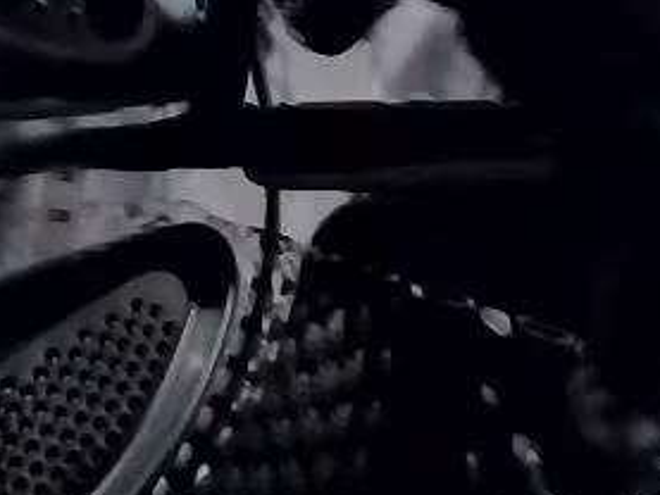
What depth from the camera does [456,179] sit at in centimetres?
11.4

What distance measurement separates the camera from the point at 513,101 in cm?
9.0

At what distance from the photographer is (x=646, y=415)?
0.112 m

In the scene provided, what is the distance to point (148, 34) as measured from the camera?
15.1 cm

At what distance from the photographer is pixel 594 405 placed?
119 mm

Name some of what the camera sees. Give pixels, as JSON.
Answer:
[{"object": "perforated steel drum", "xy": [51, 393]}]

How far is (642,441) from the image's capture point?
0.374 feet
